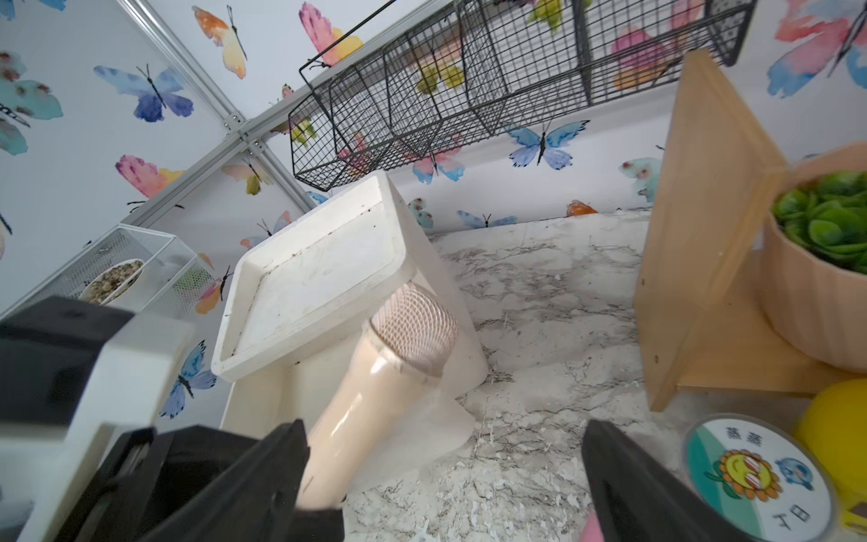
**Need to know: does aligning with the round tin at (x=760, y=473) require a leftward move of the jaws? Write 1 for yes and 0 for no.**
0

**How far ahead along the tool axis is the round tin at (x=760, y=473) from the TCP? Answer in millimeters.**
Approx. 78 millimeters.

